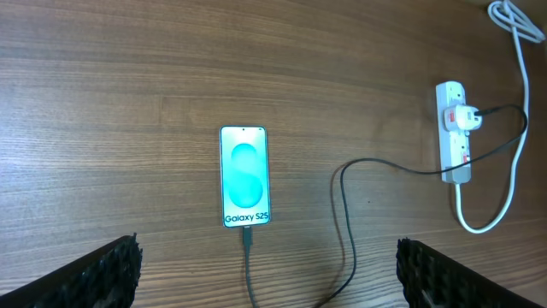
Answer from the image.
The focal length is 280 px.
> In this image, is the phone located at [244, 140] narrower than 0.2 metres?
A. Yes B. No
A. Yes
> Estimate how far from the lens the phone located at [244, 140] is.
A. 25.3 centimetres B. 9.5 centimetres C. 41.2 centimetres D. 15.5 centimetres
C. 41.2 centimetres
